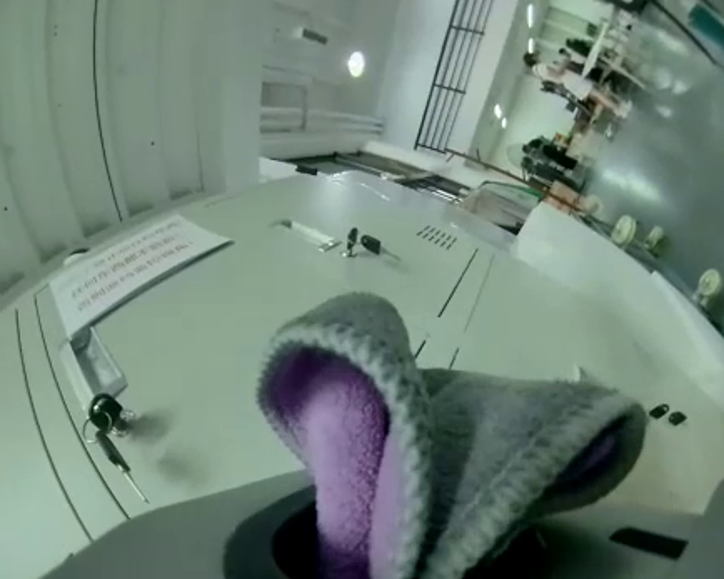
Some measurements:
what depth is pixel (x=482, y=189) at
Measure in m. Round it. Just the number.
2.2

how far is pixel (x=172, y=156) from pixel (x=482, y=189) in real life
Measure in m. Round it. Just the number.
2.4

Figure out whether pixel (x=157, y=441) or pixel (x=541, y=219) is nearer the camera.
pixel (x=157, y=441)

